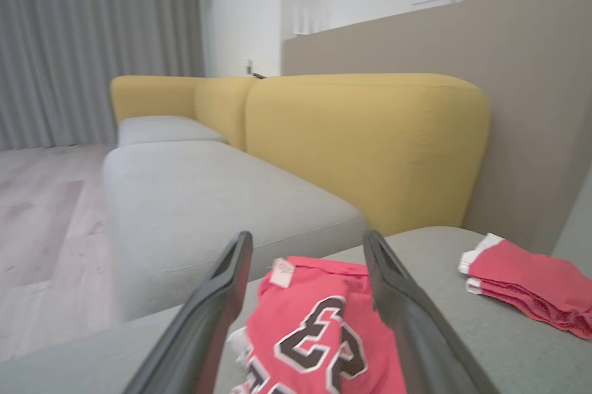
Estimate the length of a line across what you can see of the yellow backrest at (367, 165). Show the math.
Real size: about 42.6 cm
Edge pixels: (366, 74), (368, 222)
Size in pixels = sqrt((368 - 366)^2 + (222 - 74)^2) = 148 px
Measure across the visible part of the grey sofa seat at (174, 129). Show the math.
Real size: about 56.9 cm
Edge pixels: (118, 131), (211, 128)
Size in pixels = sqrt((211 - 118)^2 + (131 - 128)^2) = 93 px
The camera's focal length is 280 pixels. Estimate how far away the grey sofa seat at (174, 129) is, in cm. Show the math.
Distance from the camera = focal length * real size / size in pixels = 280 * 56.9 / 93 = 171.3 cm
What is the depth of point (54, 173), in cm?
191.9
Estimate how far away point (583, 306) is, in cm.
33.3
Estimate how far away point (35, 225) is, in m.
1.236
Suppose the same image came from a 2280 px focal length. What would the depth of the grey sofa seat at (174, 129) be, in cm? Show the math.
Distance from the camera = focal length * real size / size in pixels = 2280 * 56.9 / 93 = 1395.0 cm
